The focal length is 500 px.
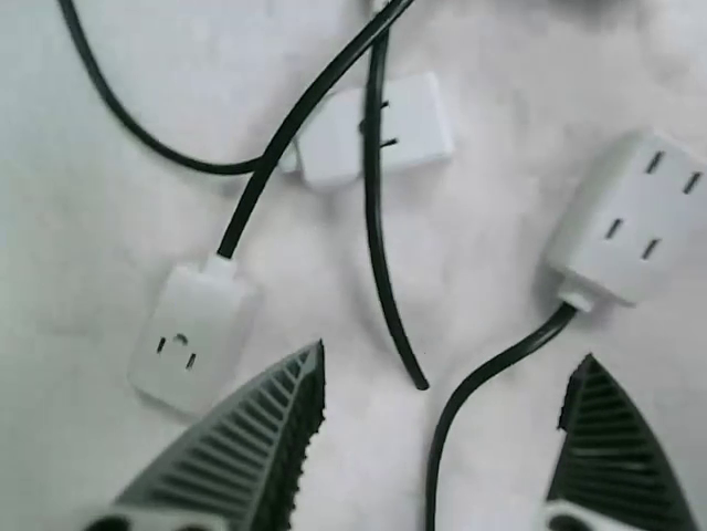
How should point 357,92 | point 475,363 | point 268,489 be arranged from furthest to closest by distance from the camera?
point 475,363 → point 357,92 → point 268,489

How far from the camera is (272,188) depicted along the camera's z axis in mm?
159

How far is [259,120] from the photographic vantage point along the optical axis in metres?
0.158

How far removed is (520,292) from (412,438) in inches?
2.30

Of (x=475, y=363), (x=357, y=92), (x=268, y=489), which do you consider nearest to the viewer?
(x=268, y=489)

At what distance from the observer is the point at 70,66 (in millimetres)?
164

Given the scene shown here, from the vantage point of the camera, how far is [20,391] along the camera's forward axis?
18.3cm

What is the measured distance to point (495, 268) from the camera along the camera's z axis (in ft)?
0.500

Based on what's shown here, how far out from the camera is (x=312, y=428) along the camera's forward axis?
0.366 ft

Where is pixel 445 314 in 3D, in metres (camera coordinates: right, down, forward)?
(0.032, 0.017, 0.156)

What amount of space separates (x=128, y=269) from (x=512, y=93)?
0.134 metres

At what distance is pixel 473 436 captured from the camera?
16.1cm

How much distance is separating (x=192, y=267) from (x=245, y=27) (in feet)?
0.247

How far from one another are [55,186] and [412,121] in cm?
12.2

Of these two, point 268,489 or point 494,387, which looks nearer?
point 268,489

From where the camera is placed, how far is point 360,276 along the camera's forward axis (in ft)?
0.521

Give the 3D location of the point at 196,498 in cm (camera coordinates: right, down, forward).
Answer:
(-2.4, 3.8, 8.1)

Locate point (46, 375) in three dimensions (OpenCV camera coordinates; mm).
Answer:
(-106, 41, 180)

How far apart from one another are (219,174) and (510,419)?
11.9 centimetres

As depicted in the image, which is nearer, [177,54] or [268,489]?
[268,489]

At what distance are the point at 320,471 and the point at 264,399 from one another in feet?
0.263

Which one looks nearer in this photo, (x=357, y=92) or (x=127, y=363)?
(x=357, y=92)

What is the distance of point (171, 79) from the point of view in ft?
0.526
